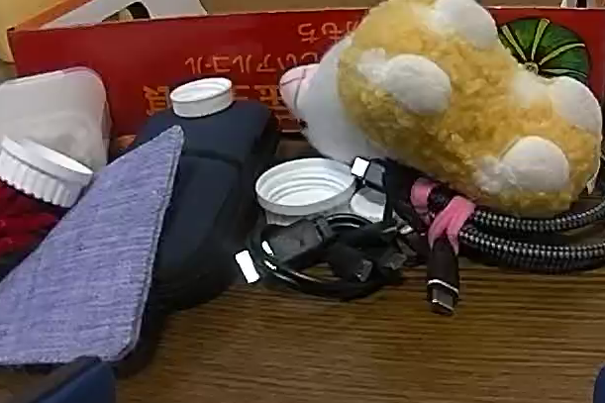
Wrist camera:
**Question:** Range to the yellow plush toy at (430, 80)? [inches] Roughly is fine. Digits only.
**Answer:** 9

**Question:** Could you tell me how long the yellow plush toy at (430, 80) is in the real world? [inches] Roughly is fine. Digits only.
**Answer:** 4

**Question:** To pick up the yellow plush toy at (430, 80), how wide is it across? [inches] Roughly is fine. Digits only.
**Answer:** 2

**Question:** The purple woven cloth at (77, 299) and the yellow plush toy at (430, 80): distance? [inches] Roughly is fine. Digits only.
**Answer:** 5

